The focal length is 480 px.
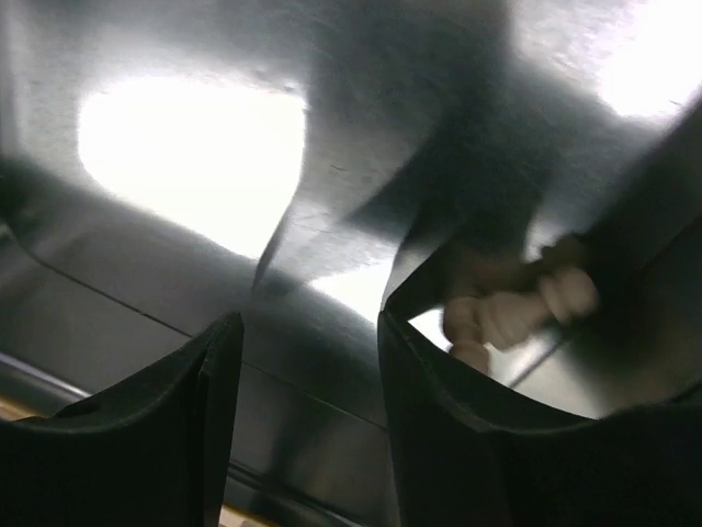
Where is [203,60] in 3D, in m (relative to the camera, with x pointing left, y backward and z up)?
(0.037, -0.118, 0.051)

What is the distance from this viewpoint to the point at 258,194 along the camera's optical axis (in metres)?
0.138

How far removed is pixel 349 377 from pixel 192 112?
0.338 ft

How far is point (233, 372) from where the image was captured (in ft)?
0.417

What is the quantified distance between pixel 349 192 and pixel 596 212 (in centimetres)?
6.2

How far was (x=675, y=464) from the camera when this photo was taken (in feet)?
0.109

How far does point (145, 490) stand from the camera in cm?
6.2

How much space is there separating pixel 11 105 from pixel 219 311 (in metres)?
0.091

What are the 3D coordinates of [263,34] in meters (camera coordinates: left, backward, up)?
(0.021, -0.112, 0.054)

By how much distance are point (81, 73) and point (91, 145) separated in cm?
2.1

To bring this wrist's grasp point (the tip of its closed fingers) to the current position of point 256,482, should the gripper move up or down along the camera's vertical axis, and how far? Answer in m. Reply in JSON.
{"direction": "down", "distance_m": 0.050}

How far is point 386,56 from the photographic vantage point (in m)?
0.110

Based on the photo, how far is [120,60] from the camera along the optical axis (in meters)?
0.122

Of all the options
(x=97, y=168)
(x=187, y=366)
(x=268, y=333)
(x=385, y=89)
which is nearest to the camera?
(x=187, y=366)

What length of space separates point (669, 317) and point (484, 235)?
46mm

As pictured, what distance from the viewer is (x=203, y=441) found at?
0.299ft

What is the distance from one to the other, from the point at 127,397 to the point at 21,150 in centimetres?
11.1

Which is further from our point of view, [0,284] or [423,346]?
[0,284]

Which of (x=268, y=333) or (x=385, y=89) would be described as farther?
(x=268, y=333)

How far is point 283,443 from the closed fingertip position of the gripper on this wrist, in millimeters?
46

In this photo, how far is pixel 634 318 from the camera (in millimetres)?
124

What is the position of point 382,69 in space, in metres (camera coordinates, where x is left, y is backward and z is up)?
(-0.007, -0.112, 0.045)

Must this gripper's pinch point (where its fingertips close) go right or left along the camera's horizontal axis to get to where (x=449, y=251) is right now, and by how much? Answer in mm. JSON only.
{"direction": "right", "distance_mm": 40}

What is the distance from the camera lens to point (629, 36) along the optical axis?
3.95 inches

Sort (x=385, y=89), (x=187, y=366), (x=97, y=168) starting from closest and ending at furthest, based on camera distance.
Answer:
(x=187, y=366), (x=385, y=89), (x=97, y=168)

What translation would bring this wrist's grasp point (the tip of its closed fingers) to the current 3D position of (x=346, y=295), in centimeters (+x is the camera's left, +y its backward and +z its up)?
(-1.1, -0.5, 0.7)

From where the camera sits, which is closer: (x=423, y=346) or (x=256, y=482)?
(x=423, y=346)
